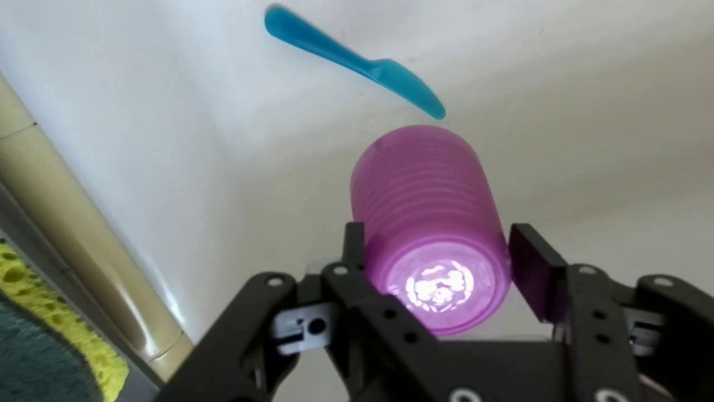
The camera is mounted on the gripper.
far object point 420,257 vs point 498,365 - point 420,257
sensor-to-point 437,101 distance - 36.8 cm
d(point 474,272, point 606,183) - 34.4 cm
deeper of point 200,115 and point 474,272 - point 200,115
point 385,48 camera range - 34.7 cm
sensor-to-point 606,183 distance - 41.6 cm
